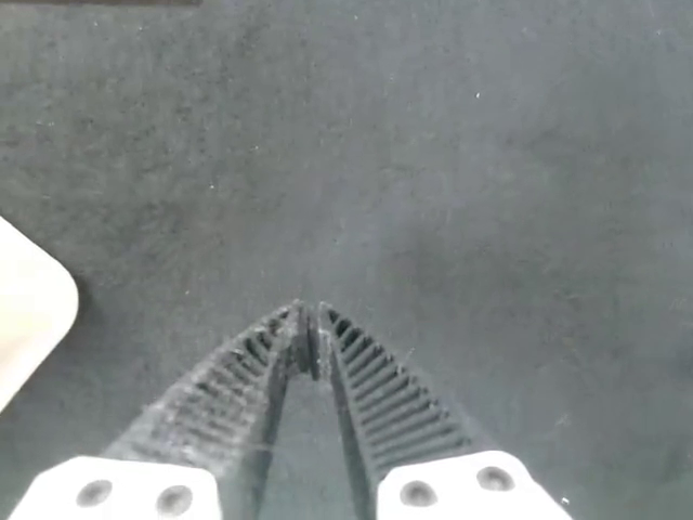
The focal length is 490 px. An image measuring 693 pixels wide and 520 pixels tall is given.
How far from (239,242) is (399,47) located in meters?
0.104

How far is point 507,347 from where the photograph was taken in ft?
0.626

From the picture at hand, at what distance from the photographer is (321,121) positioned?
0.198m

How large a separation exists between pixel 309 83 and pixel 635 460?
194 millimetres

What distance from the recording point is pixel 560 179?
200 millimetres

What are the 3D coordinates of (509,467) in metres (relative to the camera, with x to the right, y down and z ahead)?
(0.027, 0.034, 0.078)

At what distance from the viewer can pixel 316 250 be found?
0.192m

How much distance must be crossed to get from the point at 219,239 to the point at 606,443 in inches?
6.60

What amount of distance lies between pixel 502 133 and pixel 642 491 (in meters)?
0.149

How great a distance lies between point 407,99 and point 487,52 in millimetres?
40

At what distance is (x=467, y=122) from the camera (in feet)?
0.661

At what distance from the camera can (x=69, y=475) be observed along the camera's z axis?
0.075 metres

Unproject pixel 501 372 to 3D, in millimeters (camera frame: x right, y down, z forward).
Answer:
(62, 46, 189)

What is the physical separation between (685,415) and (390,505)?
17.4 cm

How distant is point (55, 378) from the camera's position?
181 millimetres

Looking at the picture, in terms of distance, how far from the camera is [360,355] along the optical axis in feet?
0.359

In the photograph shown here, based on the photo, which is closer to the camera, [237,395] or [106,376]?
[237,395]

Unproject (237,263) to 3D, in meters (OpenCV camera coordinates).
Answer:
(-0.040, 0.004, 0.189)

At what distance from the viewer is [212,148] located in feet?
0.639

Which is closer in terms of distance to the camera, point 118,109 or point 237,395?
point 237,395
